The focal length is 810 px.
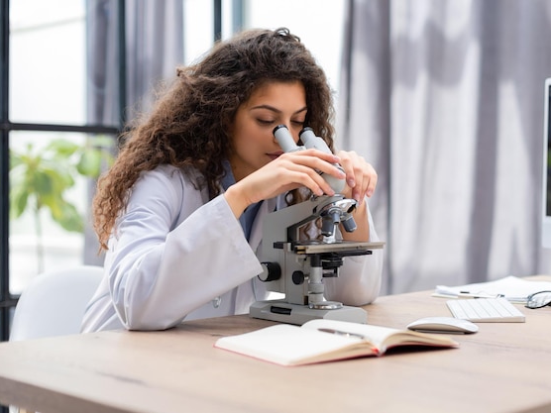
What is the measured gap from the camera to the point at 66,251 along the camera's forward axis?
11.7 ft

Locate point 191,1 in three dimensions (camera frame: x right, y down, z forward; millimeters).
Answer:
(-393, -963, 3784)

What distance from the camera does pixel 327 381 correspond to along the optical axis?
1.01 metres

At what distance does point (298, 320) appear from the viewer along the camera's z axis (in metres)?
1.46

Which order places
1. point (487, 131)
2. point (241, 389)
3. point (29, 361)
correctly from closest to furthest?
1. point (241, 389)
2. point (29, 361)
3. point (487, 131)

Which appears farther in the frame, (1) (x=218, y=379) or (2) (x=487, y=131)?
(2) (x=487, y=131)

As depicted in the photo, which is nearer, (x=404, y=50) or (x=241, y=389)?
(x=241, y=389)

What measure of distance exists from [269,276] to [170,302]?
0.23 meters

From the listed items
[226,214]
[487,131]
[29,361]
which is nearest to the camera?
[29,361]

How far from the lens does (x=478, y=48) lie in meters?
2.60

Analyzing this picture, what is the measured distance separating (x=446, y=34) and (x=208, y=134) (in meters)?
1.19

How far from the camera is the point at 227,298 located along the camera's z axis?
176cm

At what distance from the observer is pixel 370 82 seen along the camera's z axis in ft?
9.50

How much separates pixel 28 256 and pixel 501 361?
2.55 m

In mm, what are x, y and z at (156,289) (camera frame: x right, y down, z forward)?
(-209, 146, 1414)

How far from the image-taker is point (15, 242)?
3.17 metres

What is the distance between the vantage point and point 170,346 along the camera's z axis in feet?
4.14

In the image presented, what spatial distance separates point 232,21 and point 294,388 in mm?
2957

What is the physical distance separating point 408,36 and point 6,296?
1.77 meters

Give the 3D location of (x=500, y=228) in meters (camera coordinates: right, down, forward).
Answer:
(0.72, 0.07, 2.56)

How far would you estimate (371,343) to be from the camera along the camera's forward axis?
1167 millimetres

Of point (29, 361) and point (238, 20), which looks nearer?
point (29, 361)

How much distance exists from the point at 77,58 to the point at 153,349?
8.50 feet
